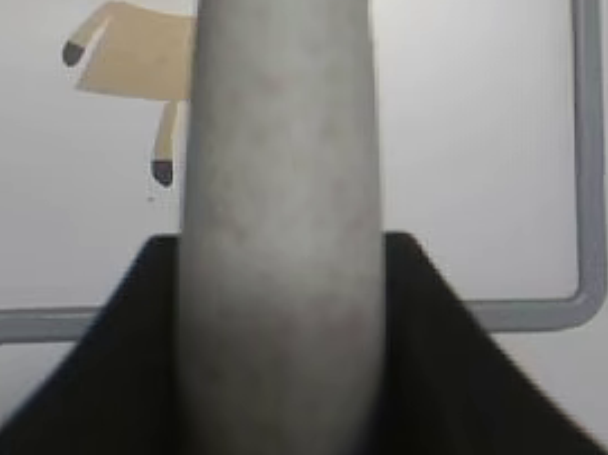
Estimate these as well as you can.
Need depth of the spot at (324, 366) from the camera. (Unit: centimetres) 9.4 centimetres
In this picture, how far from the camera is the spot at (474, 93) in centimetres? 29.3 centimetres
What is the Euclidean distance between the spot at (373, 202) and the spot at (155, 346) in centimetres? 2.3 centimetres
